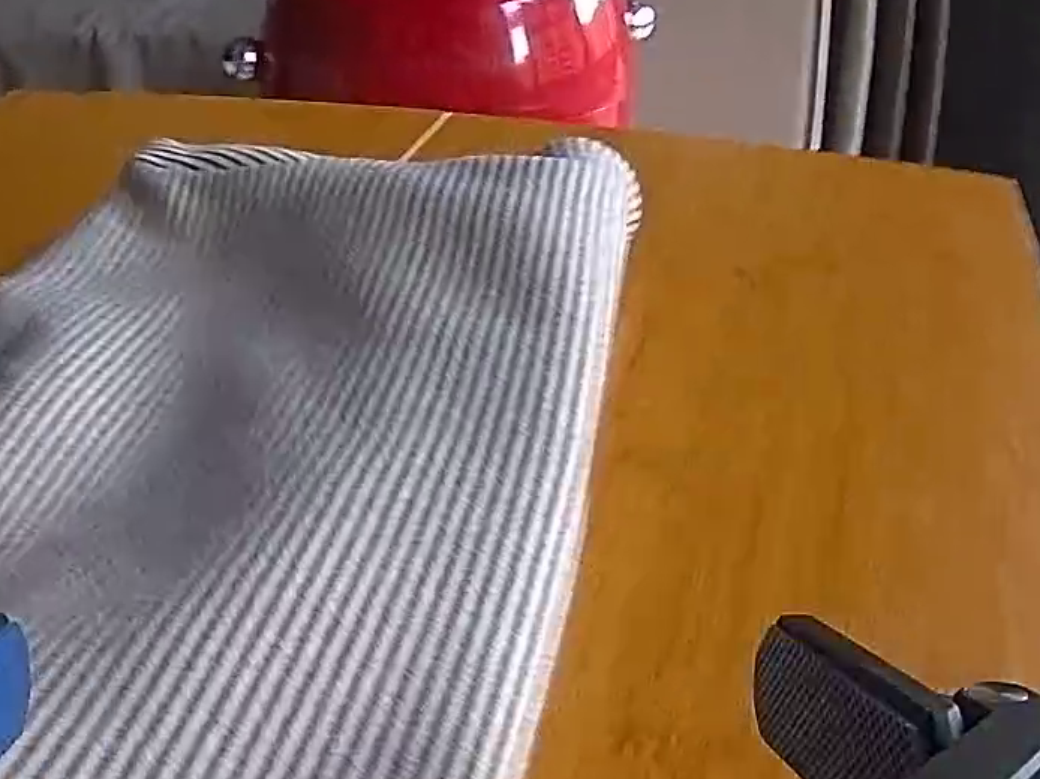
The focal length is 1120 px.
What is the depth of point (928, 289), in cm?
36.7
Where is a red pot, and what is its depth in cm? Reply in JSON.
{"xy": [429, 18], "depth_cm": 66.0}
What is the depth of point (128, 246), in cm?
34.4
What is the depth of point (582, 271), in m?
0.285
